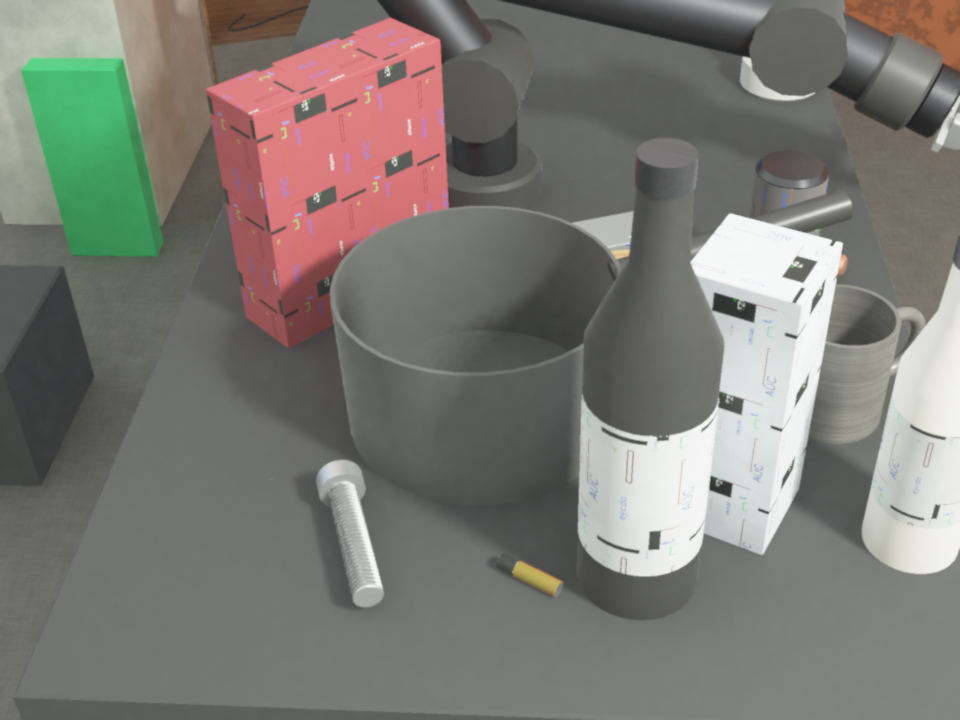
1. What distance separates the pot at pixel (x=482, y=322) from the camera? In cm, please.
99.3 cm
2. Which sits further from the lens, the bolt at pixel (x=351, y=528) or the box at pixel (x=326, y=164)?
The box
3. Checking: how far is the battery at pixel (x=529, y=574) from my camera right now? In cm, please.
78.9 cm
4. Estimate the camera's range to the spot at (x=889, y=679). In cm, please.
73.0 cm
